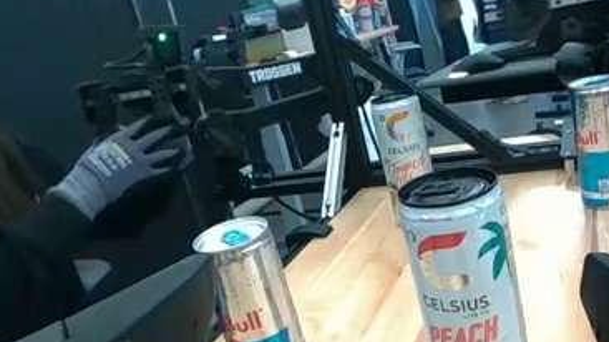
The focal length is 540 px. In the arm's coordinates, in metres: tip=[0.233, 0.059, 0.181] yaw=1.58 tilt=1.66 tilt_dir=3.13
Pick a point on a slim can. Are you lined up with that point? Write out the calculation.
Slim can: at (452, 201)
Going straight down, the gripper lands: below the picture
Offset right in the picture ≈ 0.031 m
Offset up in the picture ≈ 0.158 m
Picture right, in the arm's axes = (cos(yaw), sin(yaw)) = (cos(1.58), sin(1.58)) = (-0.009, 1.000)
Picture up, in the arm's axes = (-sin(yaw), cos(yaw)) = (-1.000, -0.009)
Move = offset right * picture right + offset up * picture up = 0.031 * (-0.009, 1.000) + 0.158 * (-1.000, -0.009) = (-0.158, 0.030) m
Goal = tip + move = (0.233, 0.059) + (-0.158, 0.030) = (0.075, 0.089) m
Length of the move = sqrt((-0.158)^2 + 0.030^2) = 0.161 m
Lined up (within 0.02 m)? 0.161 >= 0.02, so no
